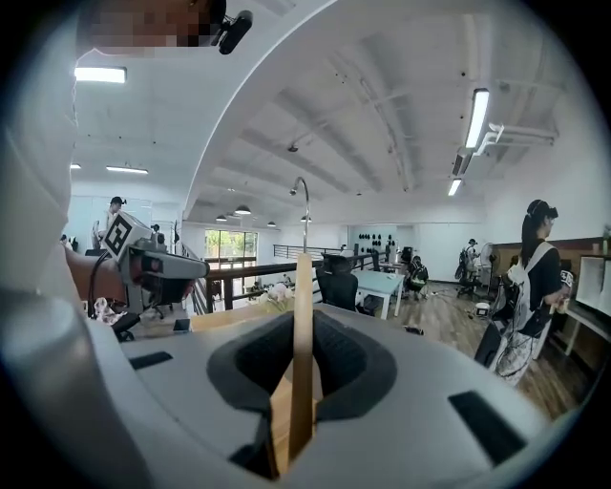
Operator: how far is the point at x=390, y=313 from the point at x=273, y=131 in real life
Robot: The direct distance between the point at x=273, y=131 and the point at x=390, y=313 works out to 433.4 centimeters.
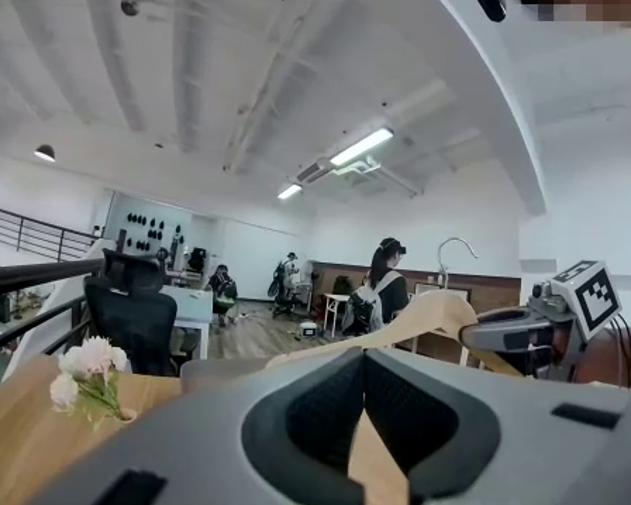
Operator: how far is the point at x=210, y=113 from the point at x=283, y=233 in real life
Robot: The direct distance between the point at x=283, y=233 and the point at x=210, y=113 works out to 331.2 centimeters.
